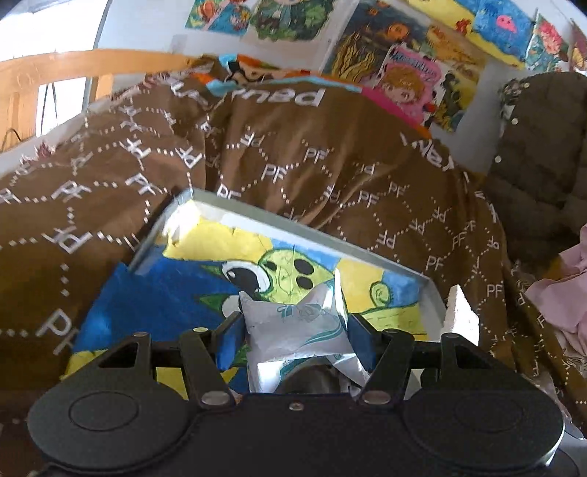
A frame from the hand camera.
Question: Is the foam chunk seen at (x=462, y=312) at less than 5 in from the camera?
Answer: no

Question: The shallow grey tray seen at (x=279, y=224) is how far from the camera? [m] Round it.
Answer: ~0.32 m

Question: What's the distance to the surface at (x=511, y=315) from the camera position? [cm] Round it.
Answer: ~39 cm

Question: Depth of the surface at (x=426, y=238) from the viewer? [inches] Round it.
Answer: ~17 in

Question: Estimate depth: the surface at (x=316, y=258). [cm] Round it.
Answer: ~33 cm

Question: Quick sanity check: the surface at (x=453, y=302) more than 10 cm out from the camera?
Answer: yes

